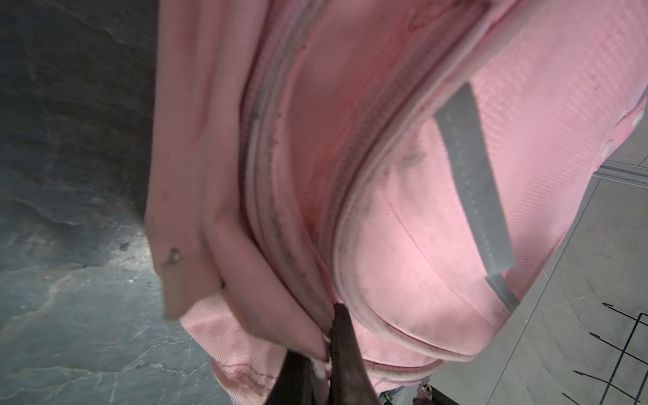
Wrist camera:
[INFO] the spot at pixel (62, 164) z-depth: 8 cm
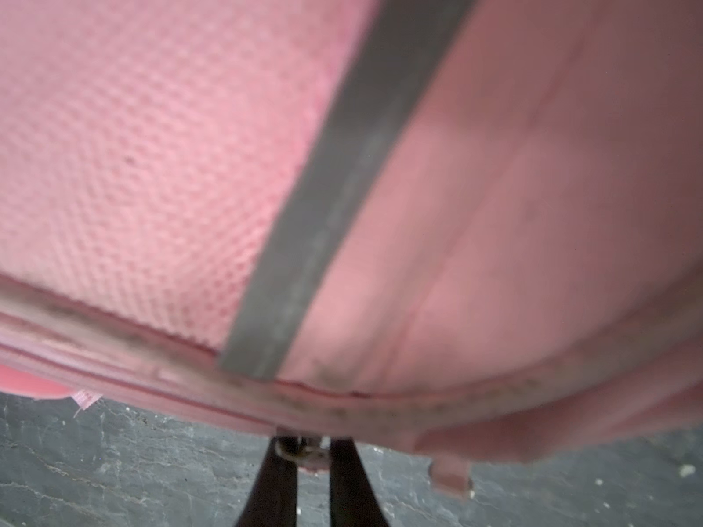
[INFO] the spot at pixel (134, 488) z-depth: 17 cm
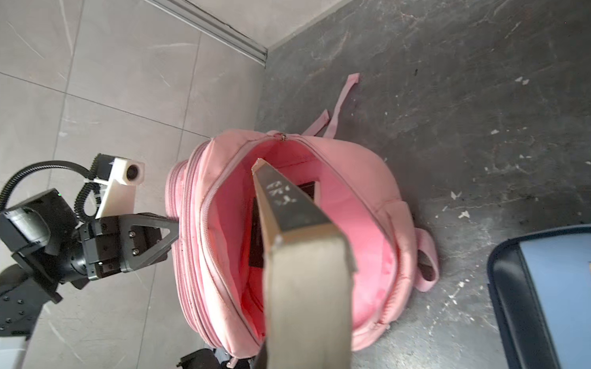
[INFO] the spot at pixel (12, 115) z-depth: 58 cm
